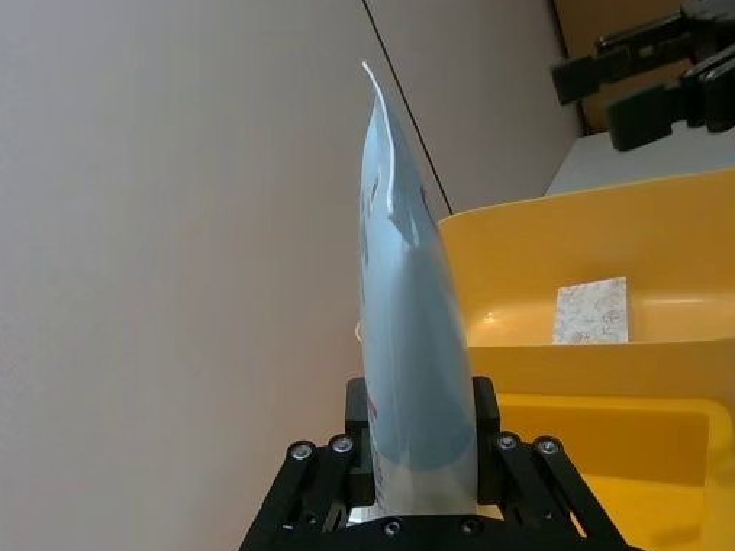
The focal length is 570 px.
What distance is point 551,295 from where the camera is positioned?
56.2 cm

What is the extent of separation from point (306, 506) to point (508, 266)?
1.514 feet

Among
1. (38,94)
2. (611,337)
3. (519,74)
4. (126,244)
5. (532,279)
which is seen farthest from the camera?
(519,74)

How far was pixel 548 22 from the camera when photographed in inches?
33.26

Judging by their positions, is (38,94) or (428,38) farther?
(428,38)

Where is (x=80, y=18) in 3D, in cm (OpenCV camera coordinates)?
(-15.1, -13.6, 31.2)

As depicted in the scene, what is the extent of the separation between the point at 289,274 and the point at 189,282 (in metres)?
0.083

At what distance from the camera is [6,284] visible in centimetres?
27.7

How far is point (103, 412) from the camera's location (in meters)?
0.309

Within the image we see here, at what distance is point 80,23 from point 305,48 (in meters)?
0.173

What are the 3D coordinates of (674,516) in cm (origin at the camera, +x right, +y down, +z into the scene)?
(19.0, 14.9, 33.6)

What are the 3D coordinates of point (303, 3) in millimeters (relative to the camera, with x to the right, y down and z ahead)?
(-48, -209, 445)

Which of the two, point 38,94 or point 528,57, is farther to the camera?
point 528,57

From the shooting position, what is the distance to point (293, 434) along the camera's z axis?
16.21 inches

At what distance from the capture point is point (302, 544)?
0.124m

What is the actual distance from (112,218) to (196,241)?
54 mm

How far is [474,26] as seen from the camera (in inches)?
26.01

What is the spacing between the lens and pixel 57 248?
0.296m

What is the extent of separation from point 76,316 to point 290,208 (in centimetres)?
17.0

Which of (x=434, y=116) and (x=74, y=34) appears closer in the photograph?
(x=74, y=34)

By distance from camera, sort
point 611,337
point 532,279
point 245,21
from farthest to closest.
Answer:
1. point 532,279
2. point 611,337
3. point 245,21

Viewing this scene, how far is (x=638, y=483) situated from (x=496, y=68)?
0.518 metres

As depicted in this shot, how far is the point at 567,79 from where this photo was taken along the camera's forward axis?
0.254 metres
